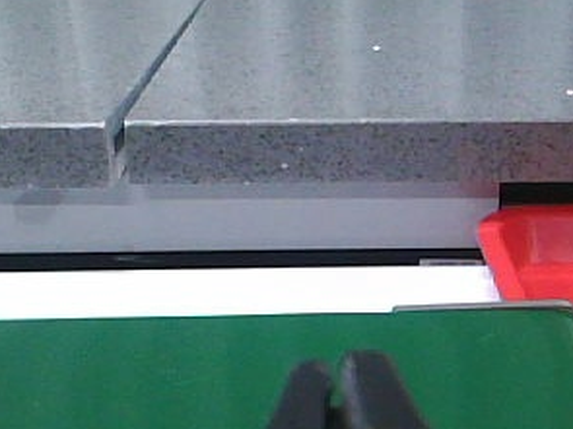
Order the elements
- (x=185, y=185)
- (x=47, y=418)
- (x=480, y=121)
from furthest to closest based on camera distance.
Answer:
(x=185, y=185) → (x=480, y=121) → (x=47, y=418)

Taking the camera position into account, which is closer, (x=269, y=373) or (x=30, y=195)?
(x=269, y=373)

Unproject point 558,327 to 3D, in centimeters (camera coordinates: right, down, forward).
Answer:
(10.5, 4.3, 36.3)

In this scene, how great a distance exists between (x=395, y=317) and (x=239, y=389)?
72 millimetres

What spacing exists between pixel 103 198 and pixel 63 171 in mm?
32

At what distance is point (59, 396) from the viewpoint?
0.340 m

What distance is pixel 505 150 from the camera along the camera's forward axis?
1.692ft

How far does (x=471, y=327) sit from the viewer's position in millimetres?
366

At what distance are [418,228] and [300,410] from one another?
1.527 ft

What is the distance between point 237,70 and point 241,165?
0.103 metres

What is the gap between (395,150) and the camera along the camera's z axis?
0.522 meters

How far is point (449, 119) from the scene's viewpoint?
0.514 meters

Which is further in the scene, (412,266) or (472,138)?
(412,266)

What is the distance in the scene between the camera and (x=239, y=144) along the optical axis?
527 mm

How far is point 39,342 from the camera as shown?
0.371 metres

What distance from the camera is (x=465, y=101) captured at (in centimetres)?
54.1

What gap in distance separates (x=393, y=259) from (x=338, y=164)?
7.6 cm

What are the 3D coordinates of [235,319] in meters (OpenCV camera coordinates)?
(-0.020, 0.041, 0.379)

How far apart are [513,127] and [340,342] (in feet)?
0.668

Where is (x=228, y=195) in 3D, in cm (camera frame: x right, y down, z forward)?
(-3.4, -1.1, 55.5)

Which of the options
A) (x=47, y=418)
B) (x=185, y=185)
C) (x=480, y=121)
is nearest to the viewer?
(x=47, y=418)

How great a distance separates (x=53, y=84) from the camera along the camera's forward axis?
0.600 m
